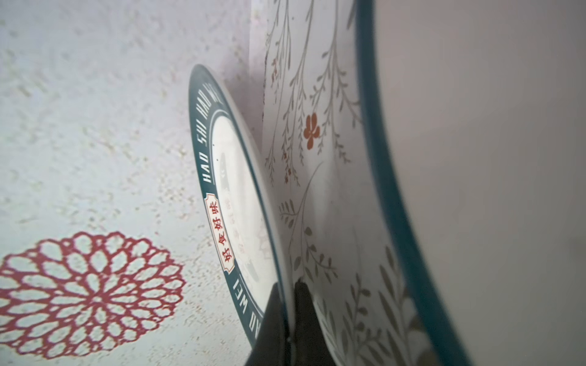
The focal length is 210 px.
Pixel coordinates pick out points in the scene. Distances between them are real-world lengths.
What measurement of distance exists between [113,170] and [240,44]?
155 mm

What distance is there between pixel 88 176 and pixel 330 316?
221 mm

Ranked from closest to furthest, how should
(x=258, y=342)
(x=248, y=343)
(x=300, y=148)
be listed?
(x=258, y=342) < (x=300, y=148) < (x=248, y=343)

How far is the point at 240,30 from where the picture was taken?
0.177m

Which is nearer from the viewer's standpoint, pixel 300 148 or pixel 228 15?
pixel 300 148

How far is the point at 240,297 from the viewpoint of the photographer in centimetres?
17.8

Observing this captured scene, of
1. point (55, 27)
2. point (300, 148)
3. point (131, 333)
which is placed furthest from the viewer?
point (131, 333)

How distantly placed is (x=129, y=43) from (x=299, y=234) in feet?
0.600

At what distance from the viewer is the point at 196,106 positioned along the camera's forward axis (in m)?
0.151

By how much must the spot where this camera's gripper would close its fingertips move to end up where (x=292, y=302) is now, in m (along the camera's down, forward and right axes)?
(-0.010, -0.022, 0.001)

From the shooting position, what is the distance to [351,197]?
7.4 centimetres

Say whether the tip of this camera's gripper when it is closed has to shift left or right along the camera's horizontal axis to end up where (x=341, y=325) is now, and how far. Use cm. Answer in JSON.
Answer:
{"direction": "right", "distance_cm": 2.2}

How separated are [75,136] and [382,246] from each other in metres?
0.231

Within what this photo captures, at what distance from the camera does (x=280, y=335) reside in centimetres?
6.4

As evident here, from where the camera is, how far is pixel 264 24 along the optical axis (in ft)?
0.582

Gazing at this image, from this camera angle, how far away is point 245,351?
14.46 inches

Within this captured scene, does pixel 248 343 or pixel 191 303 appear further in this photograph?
pixel 248 343

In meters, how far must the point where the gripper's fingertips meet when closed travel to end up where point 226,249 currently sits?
0.116

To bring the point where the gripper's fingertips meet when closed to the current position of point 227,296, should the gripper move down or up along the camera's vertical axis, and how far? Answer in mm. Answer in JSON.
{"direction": "down", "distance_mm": 114}

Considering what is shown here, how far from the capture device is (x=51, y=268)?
0.195 metres

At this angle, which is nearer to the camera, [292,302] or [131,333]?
[292,302]

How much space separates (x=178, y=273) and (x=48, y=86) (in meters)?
0.206

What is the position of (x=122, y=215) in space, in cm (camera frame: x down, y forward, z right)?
(3.4, 20.1, -16.6)

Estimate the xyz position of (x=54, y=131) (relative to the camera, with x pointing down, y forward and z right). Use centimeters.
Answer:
(-3.3, 15.8, -18.3)

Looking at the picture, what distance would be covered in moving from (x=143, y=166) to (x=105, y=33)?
0.325 feet

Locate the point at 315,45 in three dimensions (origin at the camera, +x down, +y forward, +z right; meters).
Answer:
(-0.052, 0.086, 0.010)

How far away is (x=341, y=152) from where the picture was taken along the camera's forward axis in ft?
0.252
